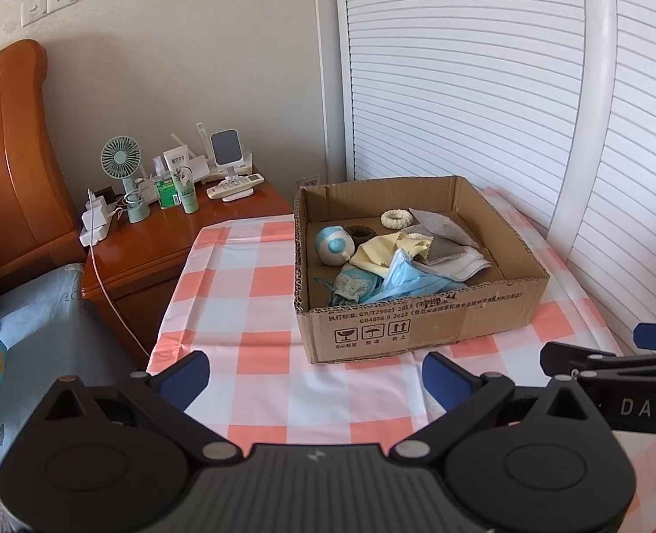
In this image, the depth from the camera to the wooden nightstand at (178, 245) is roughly 60.4 cm.
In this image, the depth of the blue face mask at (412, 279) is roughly 29.9 cm.
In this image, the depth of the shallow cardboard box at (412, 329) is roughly 29.5 cm.
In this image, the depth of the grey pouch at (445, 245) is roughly 39.0 cm.
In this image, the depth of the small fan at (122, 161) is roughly 62.8 cm.
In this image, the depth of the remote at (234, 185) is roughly 73.0 cm.
